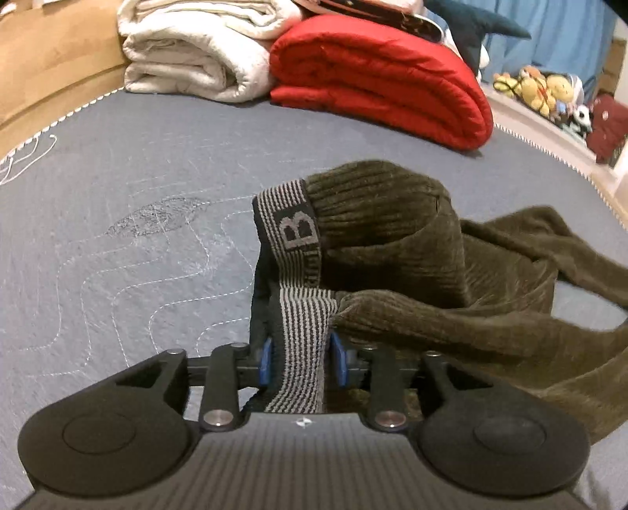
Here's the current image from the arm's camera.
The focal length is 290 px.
the point at (218,174) observed depth (centimetres) = 43.1
camera proximity the point at (322,194) vs the point at (210,117) = point at (322,194)
the point at (277,24) to the point at (210,117) dist (centimetres) = 29.7
the point at (109,48) distance from lens (centimetres) = 60.4
distance camera to the point at (517,405) (centimetres) = 5.4
the point at (218,174) to the point at (517,405) dist (centimetres) = 46.0
